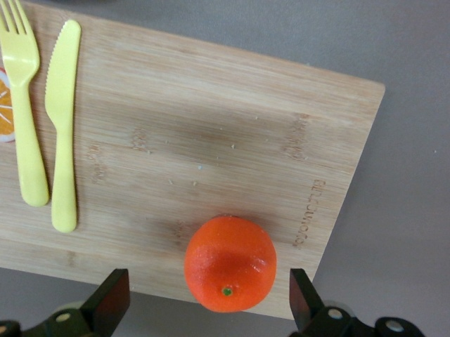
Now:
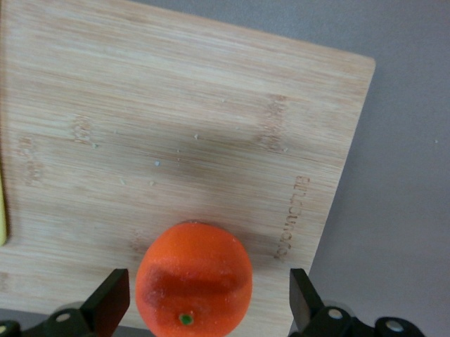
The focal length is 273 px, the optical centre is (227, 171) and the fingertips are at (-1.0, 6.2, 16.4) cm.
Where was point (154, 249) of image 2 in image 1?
[198, 237]
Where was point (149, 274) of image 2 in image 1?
[197, 257]
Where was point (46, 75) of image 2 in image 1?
[112, 95]
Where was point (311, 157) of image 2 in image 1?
[327, 164]
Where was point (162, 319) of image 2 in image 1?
[207, 291]
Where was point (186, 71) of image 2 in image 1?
[227, 93]
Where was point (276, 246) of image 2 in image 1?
[295, 236]
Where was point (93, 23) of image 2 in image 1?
[153, 54]
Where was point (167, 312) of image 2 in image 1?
[212, 286]
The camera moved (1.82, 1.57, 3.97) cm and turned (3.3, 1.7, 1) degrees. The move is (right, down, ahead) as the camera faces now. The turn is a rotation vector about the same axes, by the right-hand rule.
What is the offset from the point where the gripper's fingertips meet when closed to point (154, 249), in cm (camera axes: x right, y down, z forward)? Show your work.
Same point in image 1: (198, 237)
Lens distortion: small
Corrected for the turn = (198, 237) rotated by (-3.3, -1.7, -1) degrees = (191, 255)
Disparity in x = 191 - 154 = 37 px
Pixels from centre = 191 - 227 = -36 px
Depth = (focal length · move right - pixels from centre · move ahead) / disparity = (273 · 1.82 - (-36) · 3.97) / 37 = (496.86 - (-142.92)) / 37 = 639.78 / 37 = 17.3 cm
Right of the camera = (x - centre x) · depth / focal length = (154 - 227) · 17.3 / 273 = -4.6 cm
Down from the camera = (y - centre y) · depth / focal length = (249 - 171) · 17.3 / 273 = 4.9 cm
From the fingertips = (right, down, depth) - fingertips = (-4.6, 4.9, 17.3) - (-1.0, 6.2, 16.4) = (-3.6, -1.3, 0.9) cm
Is that point where the fingertips would close? maybe
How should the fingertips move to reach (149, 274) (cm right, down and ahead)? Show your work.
Same point in image 1: (197, 257)
Lens distortion: small
Corrected for the turn = (197, 257) rotated by (-3.3, -1.7, -1) degrees = (190, 276)
Disparity in x = 190 - 149 = 41 px
Pixels from centre = 190 - 227 = -37 px
Depth = (focal length · move right - pixels from centre · move ahead) / disparity = (273 · 1.82 - (-37) · 3.97) / 41 = (496.86 - (-146.89)) / 41 = 643.75 / 41 = 15.7 cm
Right of the camera = (x - centre x) · depth / focal length = (149 - 227) · 15.7 / 273 = -4.5 cm
Down from the camera = (y - centre y) · depth / focal length = (274 - 171) · 15.7 / 273 = 5.9 cm
From the fingertips = (right, down, depth) - fingertips = (-4.5, 5.9, 15.7) - (-1.0, 6.2, 16.4) = (-3.5, -0.3, -0.7) cm
Is that point where the fingertips would close? maybe
